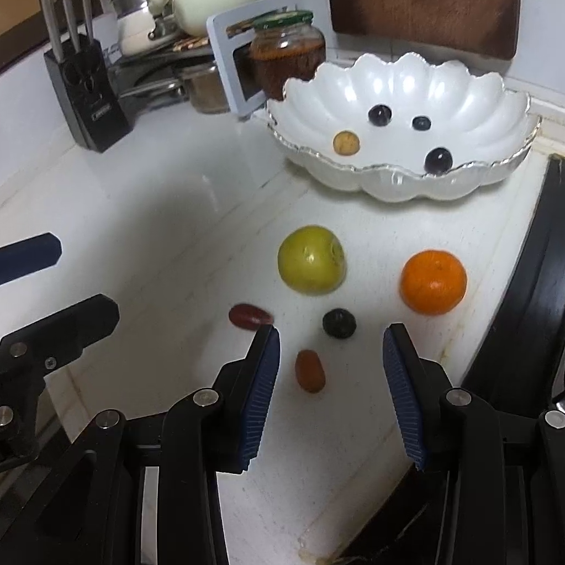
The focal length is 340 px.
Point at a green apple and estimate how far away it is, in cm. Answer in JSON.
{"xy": [312, 266], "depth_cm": 22.2}
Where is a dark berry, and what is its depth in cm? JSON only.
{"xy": [437, 161], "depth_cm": 30.4}
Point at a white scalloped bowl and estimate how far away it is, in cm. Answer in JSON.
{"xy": [486, 126], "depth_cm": 35.3}
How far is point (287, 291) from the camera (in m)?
0.255
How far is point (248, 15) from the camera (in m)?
0.394
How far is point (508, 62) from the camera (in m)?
0.349
